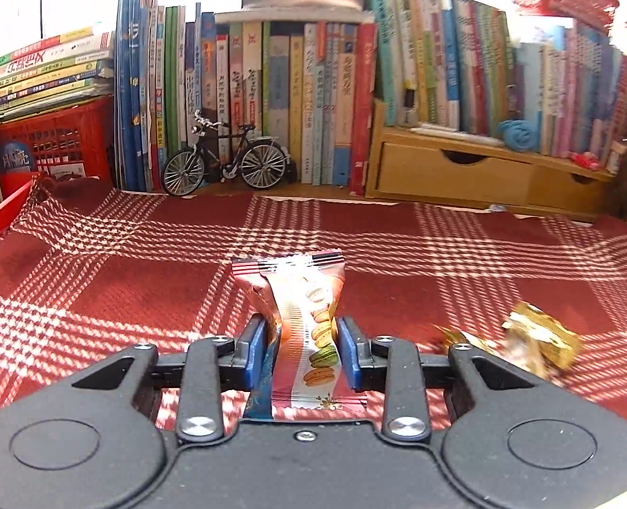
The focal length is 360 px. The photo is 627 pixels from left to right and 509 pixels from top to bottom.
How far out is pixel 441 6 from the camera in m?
0.393

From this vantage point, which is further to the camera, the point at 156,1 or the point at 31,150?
the point at 31,150

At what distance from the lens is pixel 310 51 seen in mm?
413

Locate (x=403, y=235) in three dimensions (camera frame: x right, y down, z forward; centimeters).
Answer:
(10.2, -2.1, 39.5)

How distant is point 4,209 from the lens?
1.054ft

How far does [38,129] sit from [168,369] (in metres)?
0.517

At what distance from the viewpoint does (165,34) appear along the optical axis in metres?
0.369

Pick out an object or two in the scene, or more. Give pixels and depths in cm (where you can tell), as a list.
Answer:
- red plaid cloth [116,289]: 28.1 cm
- macaron snack wrapper [307,318]
- model bicycle [224,161]: 47.4 cm
- red crate [51,141]: 39.7 cm
- gold wrapper [541,342]: 23.9 cm

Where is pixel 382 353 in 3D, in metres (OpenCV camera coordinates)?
(0.021, 0.030, 0.104)

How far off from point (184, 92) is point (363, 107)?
9.50 inches

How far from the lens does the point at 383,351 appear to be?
0.341 feet

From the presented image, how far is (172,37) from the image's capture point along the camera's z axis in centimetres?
37.4

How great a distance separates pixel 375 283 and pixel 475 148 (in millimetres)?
273

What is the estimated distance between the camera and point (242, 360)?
100 mm

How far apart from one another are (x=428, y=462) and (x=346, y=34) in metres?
0.471

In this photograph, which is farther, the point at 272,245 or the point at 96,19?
the point at 96,19

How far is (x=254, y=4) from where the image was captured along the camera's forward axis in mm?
384

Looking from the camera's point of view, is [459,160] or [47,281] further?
[459,160]
